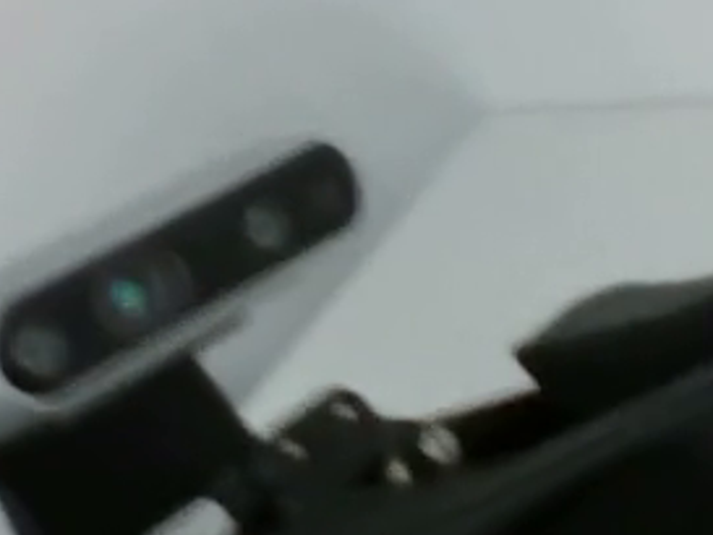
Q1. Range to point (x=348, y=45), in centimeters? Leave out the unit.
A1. 108.7

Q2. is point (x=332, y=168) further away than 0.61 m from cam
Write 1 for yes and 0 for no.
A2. 0

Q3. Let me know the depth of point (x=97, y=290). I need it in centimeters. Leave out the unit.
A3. 24.3

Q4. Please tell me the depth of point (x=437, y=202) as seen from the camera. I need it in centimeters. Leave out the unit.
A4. 118.2

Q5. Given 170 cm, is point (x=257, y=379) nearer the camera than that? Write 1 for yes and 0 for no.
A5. 1

